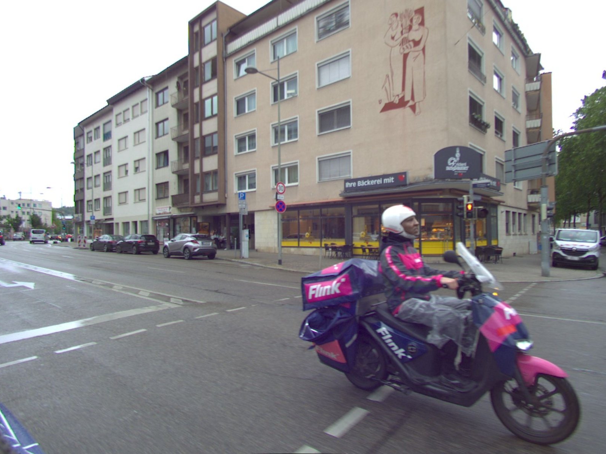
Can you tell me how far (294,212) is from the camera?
86.4 feet

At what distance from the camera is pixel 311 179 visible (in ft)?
75.9

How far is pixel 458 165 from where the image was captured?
1642 cm

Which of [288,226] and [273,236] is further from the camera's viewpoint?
[288,226]

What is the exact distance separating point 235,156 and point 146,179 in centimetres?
1431

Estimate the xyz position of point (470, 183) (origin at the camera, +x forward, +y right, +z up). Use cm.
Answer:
(1653, 728, 183)

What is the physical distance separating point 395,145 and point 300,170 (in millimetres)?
6542

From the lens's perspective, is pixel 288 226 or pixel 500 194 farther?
pixel 288 226

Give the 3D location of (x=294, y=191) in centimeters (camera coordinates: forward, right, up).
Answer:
(2410, -59, 220)

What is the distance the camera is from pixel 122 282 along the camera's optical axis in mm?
10916

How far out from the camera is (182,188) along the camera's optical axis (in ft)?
112

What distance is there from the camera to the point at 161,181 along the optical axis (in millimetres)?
35898

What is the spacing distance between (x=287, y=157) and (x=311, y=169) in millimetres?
2219

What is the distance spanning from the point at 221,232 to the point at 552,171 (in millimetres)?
25851

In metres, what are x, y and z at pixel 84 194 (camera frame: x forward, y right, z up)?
(49.72, -29.01, 4.22)

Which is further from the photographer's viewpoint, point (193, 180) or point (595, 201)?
point (595, 201)

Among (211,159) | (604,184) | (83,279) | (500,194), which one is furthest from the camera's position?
(604,184)

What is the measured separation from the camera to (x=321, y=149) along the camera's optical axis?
22627 millimetres

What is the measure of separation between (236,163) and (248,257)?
9.02 metres

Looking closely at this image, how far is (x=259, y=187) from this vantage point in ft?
86.4

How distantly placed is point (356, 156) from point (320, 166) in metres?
2.74

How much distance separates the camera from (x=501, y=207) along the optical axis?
24213mm

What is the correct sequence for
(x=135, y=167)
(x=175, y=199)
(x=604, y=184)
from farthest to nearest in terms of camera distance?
1. (x=604, y=184)
2. (x=135, y=167)
3. (x=175, y=199)
